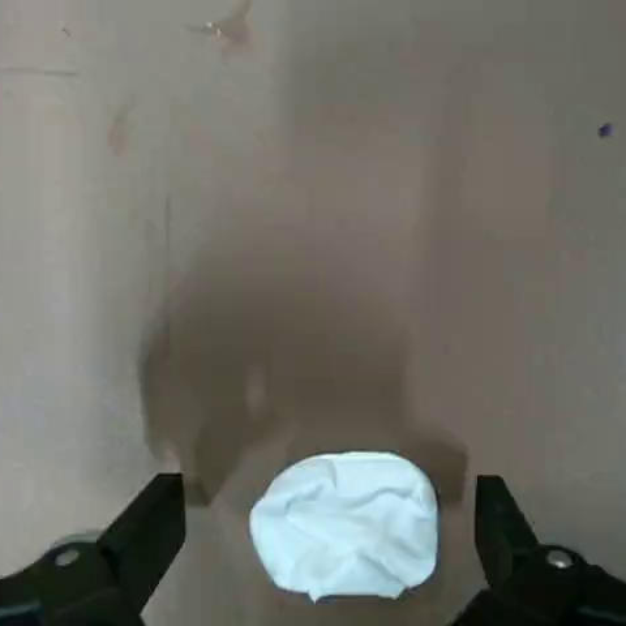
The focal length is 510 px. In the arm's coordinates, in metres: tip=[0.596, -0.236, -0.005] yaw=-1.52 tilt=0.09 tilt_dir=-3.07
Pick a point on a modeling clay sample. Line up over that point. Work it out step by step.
Modeling clay sample: pixel (346, 521)
Going straight down, the gripper lands at: (332, 484)
Error right in the image ≈ 0.005 m
Error up in the image ≈ 0.002 m
Image right, in the arm's axes = (cos(yaw), sin(yaw)) = (cos(-1.52), sin(-1.52)) = (0.051, -0.999)
Image up, in the arm's axes = (-sin(yaw), cos(yaw)) = (0.999, 0.051)
Move = error right × image right + error up × image up = 0.005 × (0.051, -0.999) + 0.002 × (0.999, 0.051) = (0.002, -0.005) m
New position = tip + move = (0.596, -0.236) + (0.002, -0.005) = (0.598, -0.241) m
Length of the move = √(0.002² + (-0.005)²) = 0.005 m
Lined up before the move (within 0.02 m)? 0.005 < 0.02, so yes
